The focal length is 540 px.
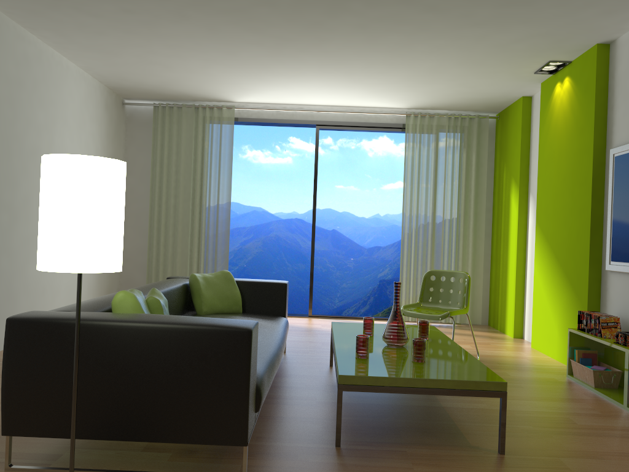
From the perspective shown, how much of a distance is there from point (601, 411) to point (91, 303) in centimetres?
304

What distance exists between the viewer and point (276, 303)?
4.51 metres

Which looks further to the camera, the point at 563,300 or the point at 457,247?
the point at 457,247

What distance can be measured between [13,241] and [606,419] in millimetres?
4493

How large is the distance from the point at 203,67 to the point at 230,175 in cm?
164

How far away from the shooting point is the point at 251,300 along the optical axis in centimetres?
451

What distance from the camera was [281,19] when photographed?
412 cm

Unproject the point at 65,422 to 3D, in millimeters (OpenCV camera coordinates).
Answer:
(-1007, 754, 2203)

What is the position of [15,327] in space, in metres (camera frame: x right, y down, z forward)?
(-1.21, 0.37, 2.21)

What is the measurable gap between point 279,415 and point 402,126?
466cm

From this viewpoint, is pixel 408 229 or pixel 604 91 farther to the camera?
pixel 408 229

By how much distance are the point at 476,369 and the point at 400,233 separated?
10109 millimetres

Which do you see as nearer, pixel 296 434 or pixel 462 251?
pixel 296 434

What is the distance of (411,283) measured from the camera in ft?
22.0

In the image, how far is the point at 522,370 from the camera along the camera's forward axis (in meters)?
4.38

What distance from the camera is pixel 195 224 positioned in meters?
6.72

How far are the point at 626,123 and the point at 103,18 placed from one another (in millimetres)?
4046

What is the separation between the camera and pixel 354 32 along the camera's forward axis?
4.30 metres

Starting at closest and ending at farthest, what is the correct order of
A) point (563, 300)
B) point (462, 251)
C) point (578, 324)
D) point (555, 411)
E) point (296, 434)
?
1. point (296, 434)
2. point (555, 411)
3. point (578, 324)
4. point (563, 300)
5. point (462, 251)

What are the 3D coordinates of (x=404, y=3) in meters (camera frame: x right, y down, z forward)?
(0.62, -1.60, 3.75)

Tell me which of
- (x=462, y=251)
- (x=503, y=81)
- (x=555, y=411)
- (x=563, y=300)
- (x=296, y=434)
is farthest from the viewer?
(x=462, y=251)

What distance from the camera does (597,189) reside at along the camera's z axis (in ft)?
14.2

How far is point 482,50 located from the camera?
459 centimetres
